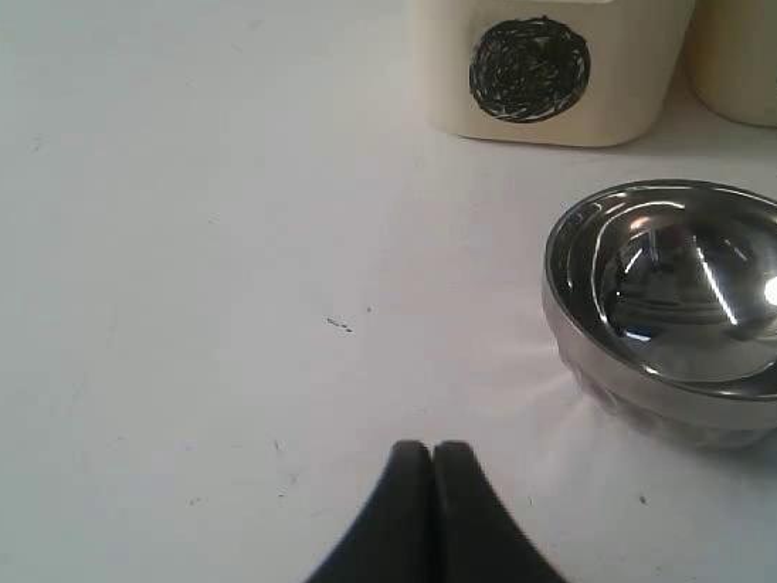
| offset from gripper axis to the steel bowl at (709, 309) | Right: 0.111 metres and down: 0.026 metres |
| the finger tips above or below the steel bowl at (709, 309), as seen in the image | Below |
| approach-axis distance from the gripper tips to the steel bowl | 0.156 metres |
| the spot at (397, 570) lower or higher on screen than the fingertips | Lower |
